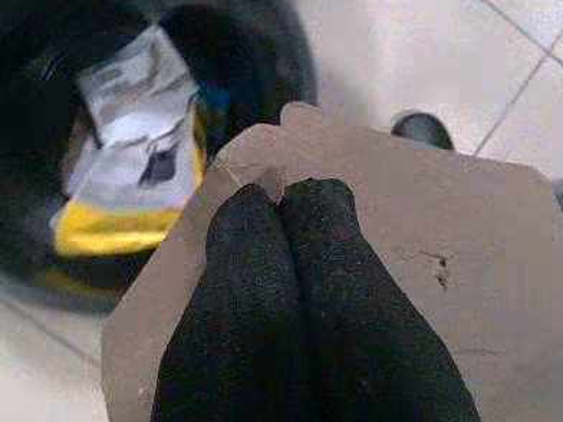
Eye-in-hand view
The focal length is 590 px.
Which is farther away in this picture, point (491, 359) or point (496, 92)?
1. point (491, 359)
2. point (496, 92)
2.
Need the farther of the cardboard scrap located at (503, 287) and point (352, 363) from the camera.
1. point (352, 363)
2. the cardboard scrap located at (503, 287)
2.
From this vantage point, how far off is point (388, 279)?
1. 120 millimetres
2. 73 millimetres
2.
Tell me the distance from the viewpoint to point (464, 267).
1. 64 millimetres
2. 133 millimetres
2.
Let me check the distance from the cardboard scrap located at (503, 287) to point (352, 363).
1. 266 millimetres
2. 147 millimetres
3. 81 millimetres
3.
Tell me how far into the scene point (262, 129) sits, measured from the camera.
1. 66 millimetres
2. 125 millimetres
2.
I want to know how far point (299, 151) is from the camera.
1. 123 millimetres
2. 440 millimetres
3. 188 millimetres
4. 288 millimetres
1.
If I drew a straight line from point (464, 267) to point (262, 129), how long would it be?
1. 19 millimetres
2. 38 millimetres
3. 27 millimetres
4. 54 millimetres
4.
